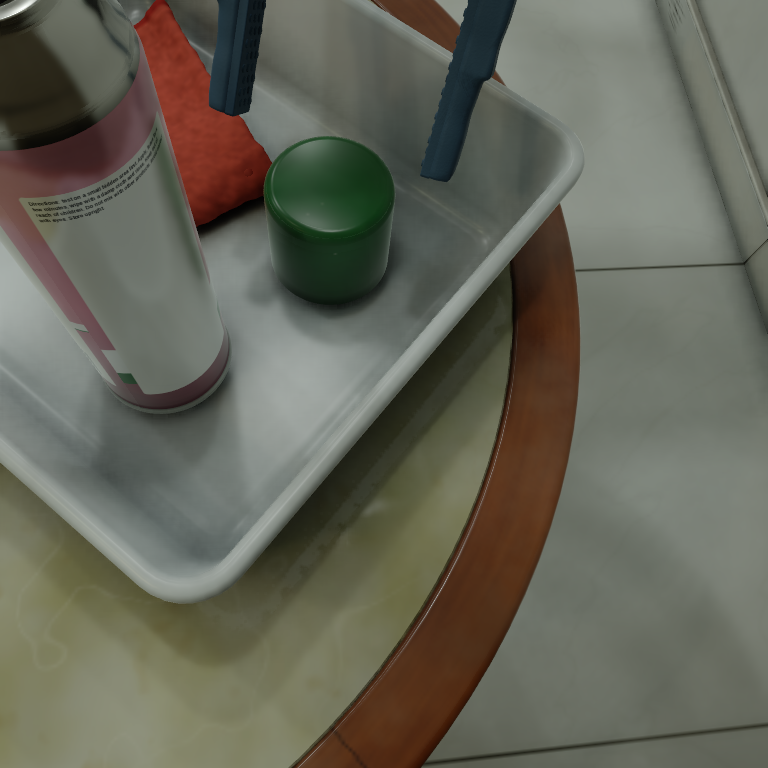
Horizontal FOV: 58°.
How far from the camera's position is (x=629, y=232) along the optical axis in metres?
1.039

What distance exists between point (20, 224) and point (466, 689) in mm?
221

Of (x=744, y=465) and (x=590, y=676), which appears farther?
(x=744, y=465)

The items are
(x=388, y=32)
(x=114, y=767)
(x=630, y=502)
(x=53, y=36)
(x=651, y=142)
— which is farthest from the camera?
(x=651, y=142)

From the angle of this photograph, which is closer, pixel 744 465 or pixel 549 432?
pixel 549 432

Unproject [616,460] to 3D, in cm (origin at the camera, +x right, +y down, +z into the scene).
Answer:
(29.9, 9.8, 89.7)

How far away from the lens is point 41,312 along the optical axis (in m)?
0.313

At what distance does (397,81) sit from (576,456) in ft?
2.179

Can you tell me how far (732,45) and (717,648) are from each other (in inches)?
33.92

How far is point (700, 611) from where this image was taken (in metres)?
0.830

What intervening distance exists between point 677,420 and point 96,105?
90.1cm

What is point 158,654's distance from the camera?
265 mm

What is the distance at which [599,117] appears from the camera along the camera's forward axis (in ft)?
3.685

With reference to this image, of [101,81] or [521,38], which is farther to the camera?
[521,38]

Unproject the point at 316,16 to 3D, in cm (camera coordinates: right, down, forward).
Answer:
(-3.1, -17.1, 32.5)

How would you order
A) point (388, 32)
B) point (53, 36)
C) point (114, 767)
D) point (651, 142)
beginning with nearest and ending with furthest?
point (53, 36), point (114, 767), point (388, 32), point (651, 142)

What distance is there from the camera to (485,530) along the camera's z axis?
293 mm

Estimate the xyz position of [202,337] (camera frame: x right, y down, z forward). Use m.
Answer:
(-0.069, -0.018, 0.264)

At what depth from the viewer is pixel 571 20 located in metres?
1.205

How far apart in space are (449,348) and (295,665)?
0.152 m

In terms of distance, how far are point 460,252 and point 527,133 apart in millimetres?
66

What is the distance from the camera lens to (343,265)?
0.970ft

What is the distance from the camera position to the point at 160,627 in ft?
0.883
